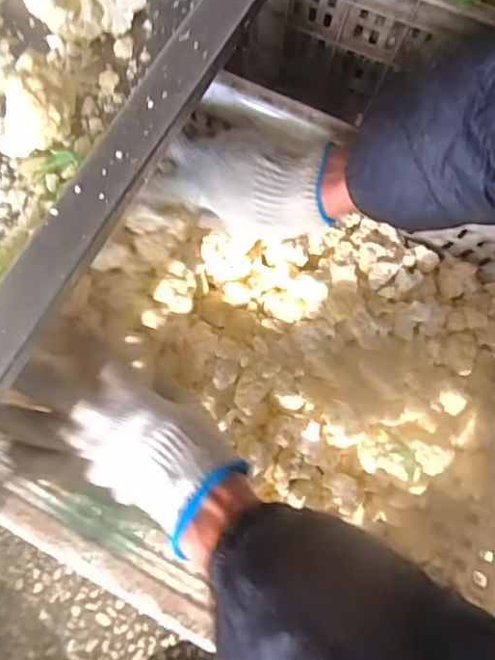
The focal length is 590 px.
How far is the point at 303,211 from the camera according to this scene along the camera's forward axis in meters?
0.439

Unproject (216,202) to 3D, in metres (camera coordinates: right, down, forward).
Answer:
(-0.025, -0.104, 0.455)

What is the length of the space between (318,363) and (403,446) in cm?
9.4

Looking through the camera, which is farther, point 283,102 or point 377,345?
point 377,345

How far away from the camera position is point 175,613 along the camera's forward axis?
41.4 cm

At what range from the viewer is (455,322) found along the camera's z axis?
0.578m

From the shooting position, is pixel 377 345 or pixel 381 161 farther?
pixel 377 345

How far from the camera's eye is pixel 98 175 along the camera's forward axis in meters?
0.262

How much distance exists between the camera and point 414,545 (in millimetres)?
582

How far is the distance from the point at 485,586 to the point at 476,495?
7.0 centimetres

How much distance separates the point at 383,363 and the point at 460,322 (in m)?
0.103

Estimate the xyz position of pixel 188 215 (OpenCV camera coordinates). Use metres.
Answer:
(-0.053, -0.106, 0.513)

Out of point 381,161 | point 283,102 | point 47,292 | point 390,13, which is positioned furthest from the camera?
point 390,13

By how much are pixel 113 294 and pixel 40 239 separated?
0.277m

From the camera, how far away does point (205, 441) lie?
0.455 metres

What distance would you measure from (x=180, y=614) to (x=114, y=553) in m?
0.054

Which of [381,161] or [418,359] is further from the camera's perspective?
[418,359]

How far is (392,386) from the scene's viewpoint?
0.526 metres

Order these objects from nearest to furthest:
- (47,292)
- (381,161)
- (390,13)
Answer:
1. (47,292)
2. (381,161)
3. (390,13)

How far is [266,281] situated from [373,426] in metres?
0.157

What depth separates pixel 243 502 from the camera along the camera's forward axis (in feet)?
1.365

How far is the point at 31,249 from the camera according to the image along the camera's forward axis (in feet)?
0.835

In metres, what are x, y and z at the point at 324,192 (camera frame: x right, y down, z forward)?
(0.056, -0.104, 0.422)
